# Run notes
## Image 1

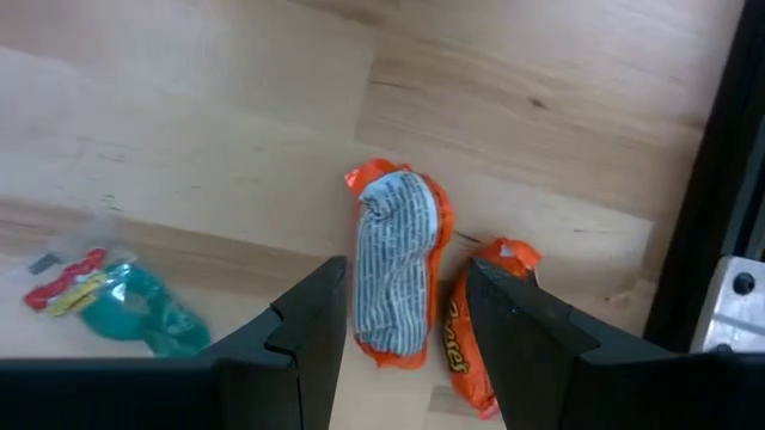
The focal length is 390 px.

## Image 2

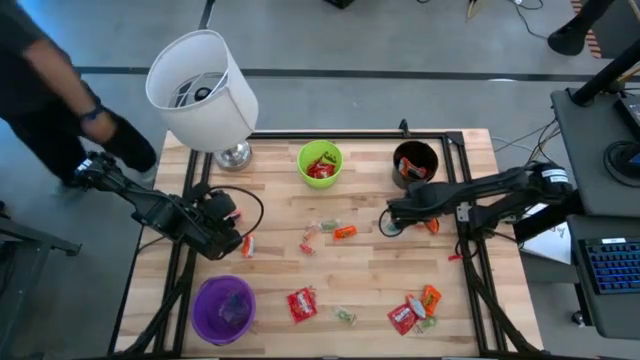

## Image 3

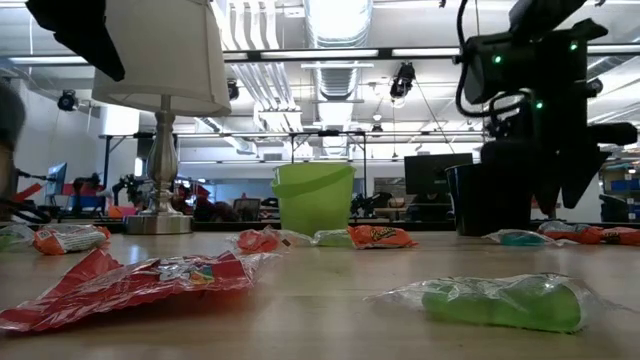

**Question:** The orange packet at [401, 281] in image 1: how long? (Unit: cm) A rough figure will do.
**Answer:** ~7 cm

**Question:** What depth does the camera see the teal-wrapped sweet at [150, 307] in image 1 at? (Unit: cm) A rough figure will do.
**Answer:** ~13 cm

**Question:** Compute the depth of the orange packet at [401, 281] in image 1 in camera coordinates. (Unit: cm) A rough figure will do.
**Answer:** ~13 cm

